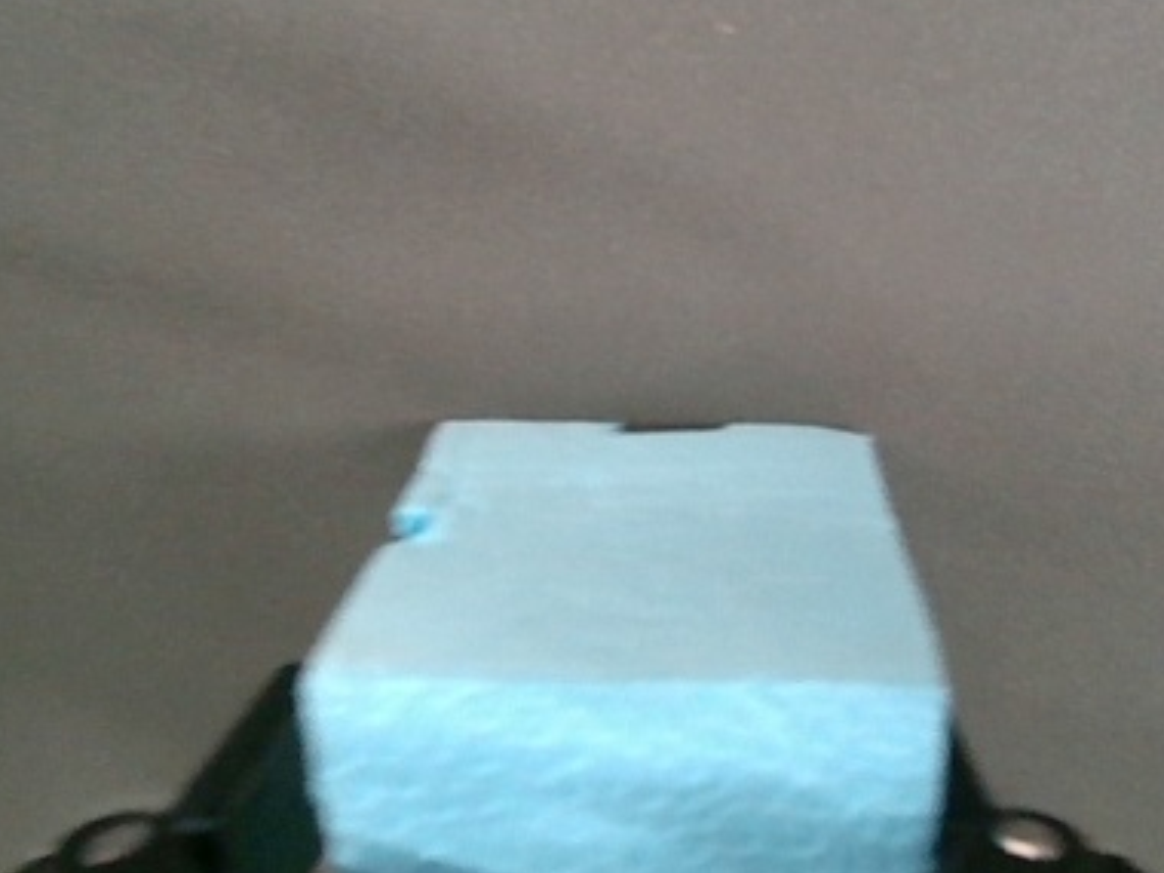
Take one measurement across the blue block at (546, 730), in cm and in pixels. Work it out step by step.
Real size ~ 6.0 cm
Edge pixels: (304, 730), (948, 730)
Size in the image = 948 - 304 = 644 px
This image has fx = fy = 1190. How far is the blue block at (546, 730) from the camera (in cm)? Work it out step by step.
Distance from the camera = focal length * real size / size in the image = 1190 * 6.0 / 644 = 11.1 cm
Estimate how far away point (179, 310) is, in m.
0.161
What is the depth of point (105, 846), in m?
0.113
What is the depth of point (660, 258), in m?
0.159
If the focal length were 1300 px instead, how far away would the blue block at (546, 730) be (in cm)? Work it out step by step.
Distance from the camera = focal length * real size / size in the image = 1300 * 6.0 / 644 = 12.1 cm
